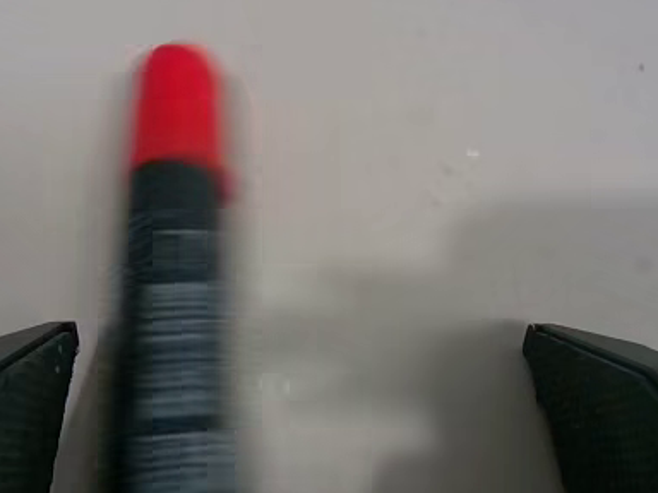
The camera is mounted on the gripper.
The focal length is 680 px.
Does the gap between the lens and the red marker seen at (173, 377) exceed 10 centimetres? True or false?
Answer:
False
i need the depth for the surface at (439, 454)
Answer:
9.6 centimetres
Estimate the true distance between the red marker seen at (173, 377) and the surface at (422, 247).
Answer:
4.5 centimetres
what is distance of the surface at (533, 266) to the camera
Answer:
10.9 centimetres
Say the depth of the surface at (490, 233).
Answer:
11.1 centimetres
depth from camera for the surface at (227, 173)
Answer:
11.1 centimetres
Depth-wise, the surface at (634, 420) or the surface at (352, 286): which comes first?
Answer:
The surface at (634, 420)
